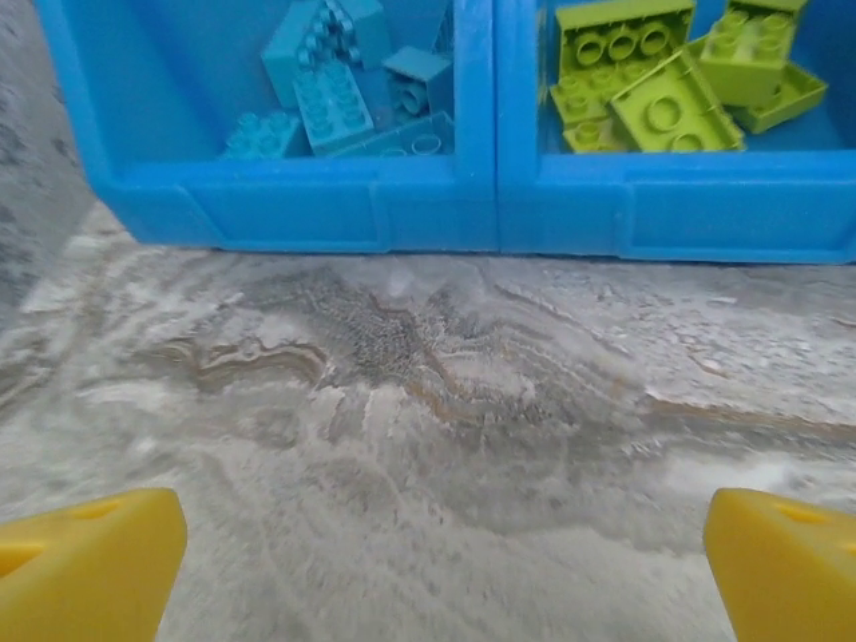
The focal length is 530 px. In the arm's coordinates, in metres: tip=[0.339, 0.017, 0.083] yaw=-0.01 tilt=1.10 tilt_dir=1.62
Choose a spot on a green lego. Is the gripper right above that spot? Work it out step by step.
Green lego: pixel (800, 92)
Going straight down, the gripper lands at: (473, 594)
Offset right in the picture ~ 0.154 m
Offset up in the picture ~ 0.190 m
Picture right, in the arm's axes = (cos(yaw), sin(yaw)) = (cos(-0.01), sin(-0.01)) = (1.000, -0.010)
Picture up, in the arm's axes = (-sin(yaw), cos(yaw)) = (0.010, 1.000)
Move = offset right * picture right + offset up * picture up = 0.154 * (1.000, -0.010) + 0.190 * (0.010, 1.000) = (0.156, 0.188) m
Goal = tip + move = (0.339, 0.017) + (0.156, 0.188) = (0.495, 0.205) m
Length of the move = sqrt(0.156**2 + 0.188**2) = 0.244 m
Lined up (within 0.02 m)? 0.244 >= 0.02, so no
